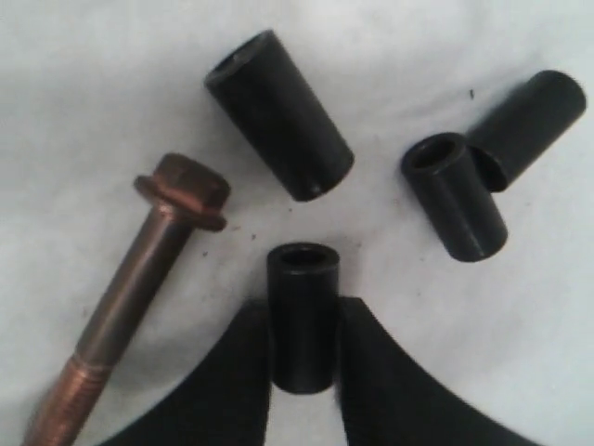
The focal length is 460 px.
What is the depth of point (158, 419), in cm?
6.7
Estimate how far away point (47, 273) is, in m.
0.099
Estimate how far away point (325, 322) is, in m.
0.105
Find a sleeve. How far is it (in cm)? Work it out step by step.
Position in the image: (302, 280)
Edges: (300, 394), (303, 243)
Size in pixels = √((303 - 300)² + (394 - 243)²) = 151 px
Physical size ≈ 3.5 cm
Distance from the camera = focal length × physical size / size in pixels = 460 × 3.5 / 151 = 10.7 cm
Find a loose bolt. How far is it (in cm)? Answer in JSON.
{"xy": [138, 287], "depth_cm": 9.5}
